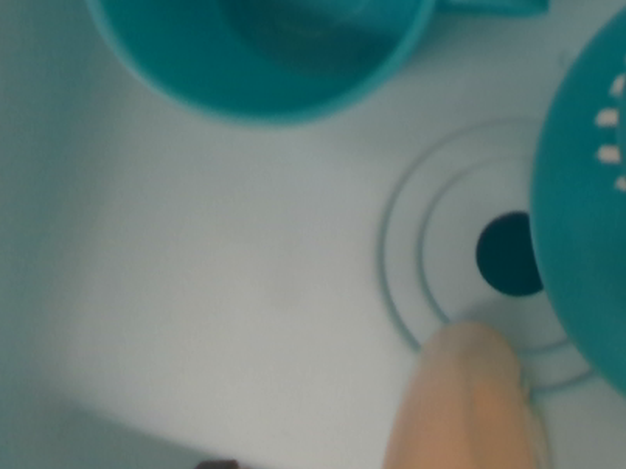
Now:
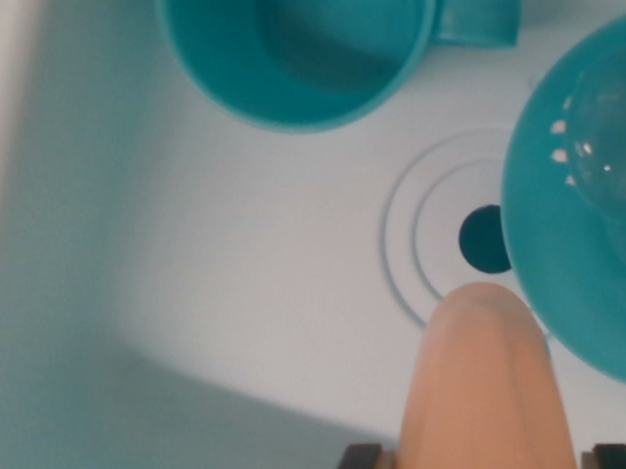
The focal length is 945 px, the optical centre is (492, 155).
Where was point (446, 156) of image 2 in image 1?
[460, 152]
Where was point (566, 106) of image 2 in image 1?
[615, 90]
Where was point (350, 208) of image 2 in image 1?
[342, 220]
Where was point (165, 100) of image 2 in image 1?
[107, 89]
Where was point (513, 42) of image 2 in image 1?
[543, 5]
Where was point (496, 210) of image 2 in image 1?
[524, 218]
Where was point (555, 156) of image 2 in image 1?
[602, 153]
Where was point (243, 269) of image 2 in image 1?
[211, 297]
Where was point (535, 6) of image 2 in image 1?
out of view
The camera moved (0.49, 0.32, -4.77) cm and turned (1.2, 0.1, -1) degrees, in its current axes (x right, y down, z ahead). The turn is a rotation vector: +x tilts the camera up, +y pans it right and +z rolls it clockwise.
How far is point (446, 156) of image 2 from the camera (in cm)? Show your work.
In image 1: (460, 152)
Lens distortion: small
Without the rotation = (460, 152) rotated by (-1.2, -0.1, 1) degrees = (458, 171)
Disparity in y = 171 - 156 = 15 px
Pixels from centre = 171 - 155 = 16 px
Depth = (focal length * move down - pixels from centre * move ahead) / disparity = (945 * 0.32 - 16 * (-4.77)) / 15 = (302.4 - (-76.32)) / 15 = 378.72 / 15 = 25.2 cm
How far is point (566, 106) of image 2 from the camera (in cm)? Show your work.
In image 1: (615, 90)
Lens distortion: small
Without the rotation = (615, 90) rotated by (-1.2, -0.1, 1) degrees = (614, 112)
Disparity in x = 614 - 566 = 48 px
Pixels from centre = 614 - 492 = 122 px
Depth = (focal length * move right - pixels from centre * move ahead) / disparity = (945 * 0.49 - 122 * (-4.77)) / 48 = (463.05 - (-581.94)) / 48 = 1044.99 / 48 = 21.8 cm
